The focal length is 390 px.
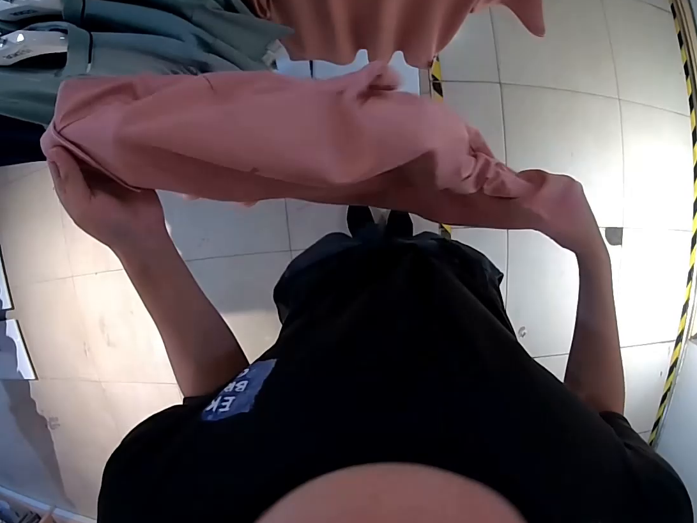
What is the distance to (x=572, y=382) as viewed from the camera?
43.7cm

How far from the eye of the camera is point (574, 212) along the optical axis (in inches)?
17.36

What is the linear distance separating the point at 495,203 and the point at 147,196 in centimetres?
41.4

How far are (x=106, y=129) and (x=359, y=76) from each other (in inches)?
9.16

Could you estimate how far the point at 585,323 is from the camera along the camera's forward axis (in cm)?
43.6

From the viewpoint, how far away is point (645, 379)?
187.0 centimetres

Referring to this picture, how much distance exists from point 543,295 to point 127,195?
5.011 feet

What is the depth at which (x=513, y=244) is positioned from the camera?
1.398 metres

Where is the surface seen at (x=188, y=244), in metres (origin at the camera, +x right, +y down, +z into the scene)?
(-0.618, -0.077, 1.439)

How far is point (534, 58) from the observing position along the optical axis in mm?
1254

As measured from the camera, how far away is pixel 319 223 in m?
1.429

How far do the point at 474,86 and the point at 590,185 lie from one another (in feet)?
1.981

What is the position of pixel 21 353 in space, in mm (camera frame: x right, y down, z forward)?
(-1715, 408, 1479)

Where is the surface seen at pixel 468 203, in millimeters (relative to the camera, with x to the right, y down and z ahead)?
(162, -81, 518)

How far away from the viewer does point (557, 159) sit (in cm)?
138.5

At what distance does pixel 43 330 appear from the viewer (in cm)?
149.6
